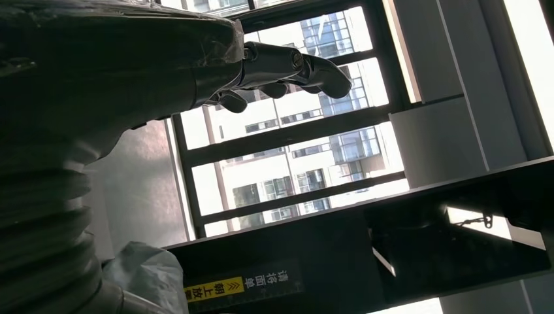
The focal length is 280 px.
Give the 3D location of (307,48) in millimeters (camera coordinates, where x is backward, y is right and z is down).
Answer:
(-2524, 262, -984)

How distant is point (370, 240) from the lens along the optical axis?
0.373 metres

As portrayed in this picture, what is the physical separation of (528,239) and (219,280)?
0.406 meters

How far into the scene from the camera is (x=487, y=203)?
36.1 centimetres

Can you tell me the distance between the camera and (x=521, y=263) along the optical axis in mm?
351

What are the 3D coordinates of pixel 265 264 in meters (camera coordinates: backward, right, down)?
(-0.386, -0.017, 0.145)

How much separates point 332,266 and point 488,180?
0.232 m

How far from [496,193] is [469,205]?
0.122 ft

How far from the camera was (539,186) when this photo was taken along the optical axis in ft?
1.169

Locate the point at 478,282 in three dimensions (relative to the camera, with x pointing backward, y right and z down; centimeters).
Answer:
(-35.4, 25.4, 15.7)

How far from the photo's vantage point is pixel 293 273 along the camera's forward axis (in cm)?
38.1

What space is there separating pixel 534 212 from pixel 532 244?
40 mm

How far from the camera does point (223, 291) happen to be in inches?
15.33

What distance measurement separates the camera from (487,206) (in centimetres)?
36.1

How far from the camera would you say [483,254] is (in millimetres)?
356

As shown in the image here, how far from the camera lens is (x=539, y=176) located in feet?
1.172

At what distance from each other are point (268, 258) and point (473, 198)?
0.281 meters
